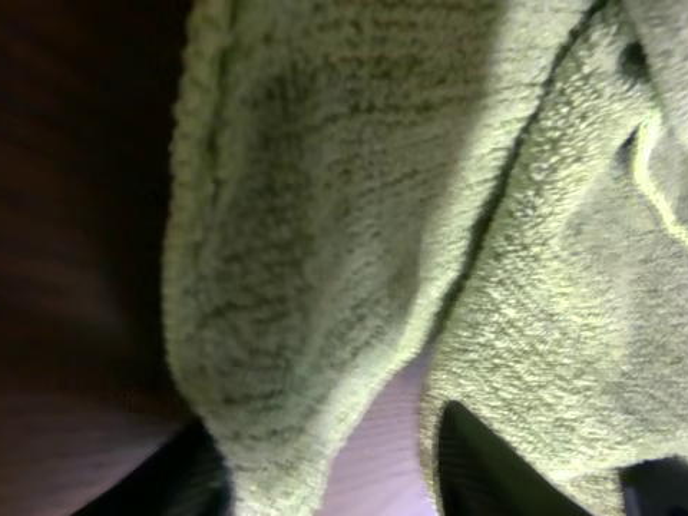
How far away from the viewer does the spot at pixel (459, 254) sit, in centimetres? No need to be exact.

Approximately 12 centimetres.

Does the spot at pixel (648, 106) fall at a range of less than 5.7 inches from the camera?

Yes.

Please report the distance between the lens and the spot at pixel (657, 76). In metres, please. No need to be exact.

Approximately 0.10 metres.

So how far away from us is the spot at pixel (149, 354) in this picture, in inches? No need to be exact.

Approximately 3 inches.

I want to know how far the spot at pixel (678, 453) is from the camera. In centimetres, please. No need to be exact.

Approximately 14 centimetres.

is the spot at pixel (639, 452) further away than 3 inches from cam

Yes.

